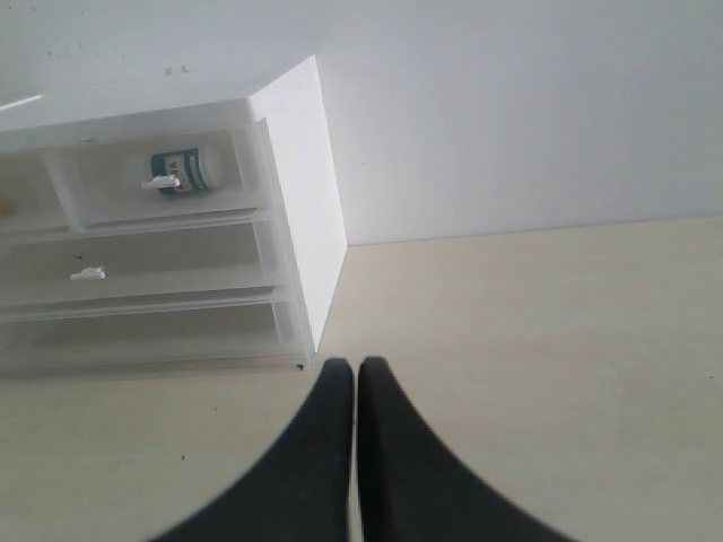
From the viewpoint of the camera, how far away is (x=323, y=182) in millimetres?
599

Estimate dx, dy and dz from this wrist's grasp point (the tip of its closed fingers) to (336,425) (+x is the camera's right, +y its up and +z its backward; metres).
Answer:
(-0.003, 0.004, 0.033)

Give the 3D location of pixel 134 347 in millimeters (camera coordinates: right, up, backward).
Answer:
(-210, -93, -525)

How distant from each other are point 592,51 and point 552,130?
86mm

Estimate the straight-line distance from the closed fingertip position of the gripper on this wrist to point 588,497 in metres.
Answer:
0.27

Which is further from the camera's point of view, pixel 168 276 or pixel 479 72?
pixel 479 72

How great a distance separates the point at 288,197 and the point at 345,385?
1.220 ft

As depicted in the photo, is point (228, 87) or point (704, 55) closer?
point (228, 87)

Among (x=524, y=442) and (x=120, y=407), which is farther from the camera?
(x=120, y=407)

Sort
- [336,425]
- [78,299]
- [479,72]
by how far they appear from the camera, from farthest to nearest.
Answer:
[479,72] > [78,299] > [336,425]

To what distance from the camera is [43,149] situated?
43.7 cm

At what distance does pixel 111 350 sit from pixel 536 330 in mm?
392

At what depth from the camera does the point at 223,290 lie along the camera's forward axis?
48.3 centimetres

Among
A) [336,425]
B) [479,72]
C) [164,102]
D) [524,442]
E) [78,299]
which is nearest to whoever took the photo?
[336,425]

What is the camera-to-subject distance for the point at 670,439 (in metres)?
0.36

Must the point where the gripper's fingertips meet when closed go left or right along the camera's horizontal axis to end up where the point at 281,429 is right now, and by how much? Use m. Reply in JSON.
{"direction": "left", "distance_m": 0.059}

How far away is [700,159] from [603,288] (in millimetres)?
207

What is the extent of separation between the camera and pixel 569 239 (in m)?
0.64

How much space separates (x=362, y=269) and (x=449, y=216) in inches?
4.94

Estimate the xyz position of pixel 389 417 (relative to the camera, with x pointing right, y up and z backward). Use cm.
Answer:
(0.5, -2.7, -9.0)

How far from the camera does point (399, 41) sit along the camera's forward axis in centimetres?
59.2

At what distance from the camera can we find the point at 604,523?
0.31 metres

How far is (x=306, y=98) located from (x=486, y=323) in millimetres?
278

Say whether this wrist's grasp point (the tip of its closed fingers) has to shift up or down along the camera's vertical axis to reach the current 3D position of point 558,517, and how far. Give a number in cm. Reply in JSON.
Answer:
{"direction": "down", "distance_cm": 12.2}

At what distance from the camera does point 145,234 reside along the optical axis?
18.49 inches

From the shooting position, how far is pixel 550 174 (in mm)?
637

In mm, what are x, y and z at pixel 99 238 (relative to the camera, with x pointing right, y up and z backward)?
(-220, 8, -476)
